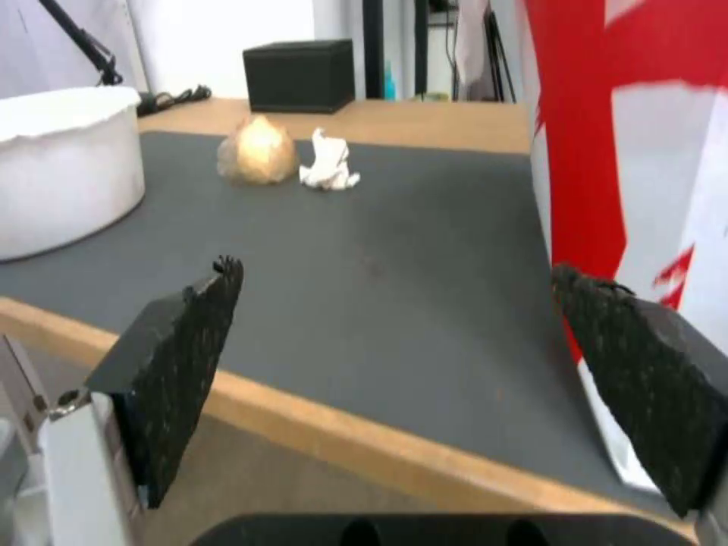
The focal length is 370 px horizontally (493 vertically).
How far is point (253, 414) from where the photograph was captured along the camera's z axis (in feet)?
0.782

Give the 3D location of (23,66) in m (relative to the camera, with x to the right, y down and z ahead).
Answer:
(-0.857, -0.393, 0.932)

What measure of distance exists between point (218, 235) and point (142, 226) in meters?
0.099

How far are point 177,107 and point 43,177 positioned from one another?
0.647 meters

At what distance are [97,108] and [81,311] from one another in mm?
293

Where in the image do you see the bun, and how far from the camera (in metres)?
[258,151], 0.461 metres

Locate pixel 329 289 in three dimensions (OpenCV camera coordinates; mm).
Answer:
(-29, 9, 310)

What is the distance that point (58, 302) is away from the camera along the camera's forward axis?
0.321 meters

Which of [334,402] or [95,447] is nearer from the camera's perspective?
[95,447]

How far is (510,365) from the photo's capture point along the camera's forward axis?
0.785 ft

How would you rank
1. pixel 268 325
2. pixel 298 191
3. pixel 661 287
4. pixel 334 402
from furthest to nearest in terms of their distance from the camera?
1. pixel 298 191
2. pixel 268 325
3. pixel 334 402
4. pixel 661 287

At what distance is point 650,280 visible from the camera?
0.152 meters

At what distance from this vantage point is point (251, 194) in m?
0.458

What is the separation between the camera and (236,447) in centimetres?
119.6

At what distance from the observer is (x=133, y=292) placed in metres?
0.323

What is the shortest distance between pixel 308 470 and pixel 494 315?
999 millimetres

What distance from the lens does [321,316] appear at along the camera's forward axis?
28.7 centimetres

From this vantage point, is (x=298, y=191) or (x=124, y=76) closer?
(x=298, y=191)
